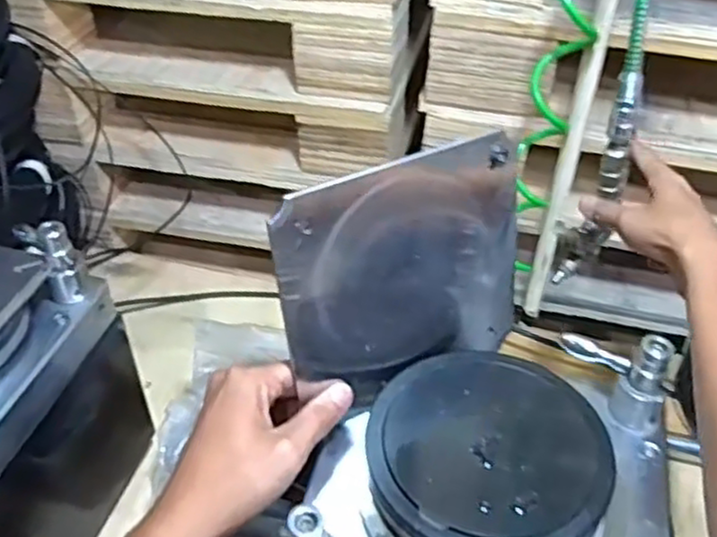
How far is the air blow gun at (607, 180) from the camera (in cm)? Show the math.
Edge pixels: (639, 72), (570, 277)
Actual size ≈ 18.2 cm
Size in pixels = √((639 - 570)² + (277 - 72)²) = 216 px
Focal length ≈ 720 px
Distance = focal length × actual size / size in pixels = 720 × 18.2 / 216 = 60.7 cm
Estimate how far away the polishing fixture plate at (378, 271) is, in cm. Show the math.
Edge pixels: (368, 169), (368, 406)
Actual size ≈ 15.1 cm
Size in pixels = 406 - 169 = 237 px
Distance = focal length × actual size / size in pixels = 720 × 15.1 / 237 = 45.9 cm
